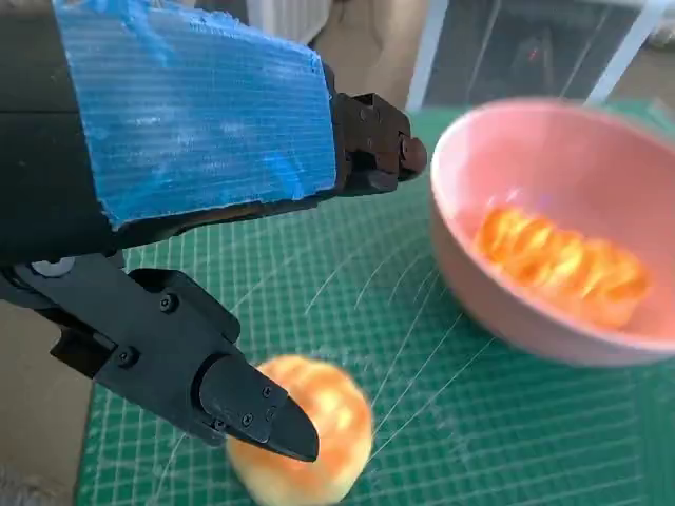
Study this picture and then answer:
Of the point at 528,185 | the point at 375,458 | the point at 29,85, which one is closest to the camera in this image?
the point at 29,85

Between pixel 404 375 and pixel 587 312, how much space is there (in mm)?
117

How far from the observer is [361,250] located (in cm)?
32.9

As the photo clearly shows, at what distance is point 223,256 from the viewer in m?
0.313

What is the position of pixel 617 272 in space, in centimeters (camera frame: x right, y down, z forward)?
(17.2, 1.0, 25.0)

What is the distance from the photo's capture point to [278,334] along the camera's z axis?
0.916 ft

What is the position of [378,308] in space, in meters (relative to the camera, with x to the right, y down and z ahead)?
(0.030, 0.038, 0.297)

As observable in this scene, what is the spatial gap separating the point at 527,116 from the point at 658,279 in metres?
0.142

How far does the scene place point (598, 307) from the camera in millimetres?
246

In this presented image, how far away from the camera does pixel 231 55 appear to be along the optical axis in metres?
0.064

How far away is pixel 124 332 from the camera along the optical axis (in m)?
0.076

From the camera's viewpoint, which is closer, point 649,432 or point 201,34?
point 201,34

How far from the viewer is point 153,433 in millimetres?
235

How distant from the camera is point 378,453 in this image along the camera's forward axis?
23.9 cm

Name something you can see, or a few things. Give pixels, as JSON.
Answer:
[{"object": "bun", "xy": [320, 426]}]

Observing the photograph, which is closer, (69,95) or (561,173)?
(69,95)

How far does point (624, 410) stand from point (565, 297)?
3.51 inches

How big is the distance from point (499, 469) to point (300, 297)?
0.164m
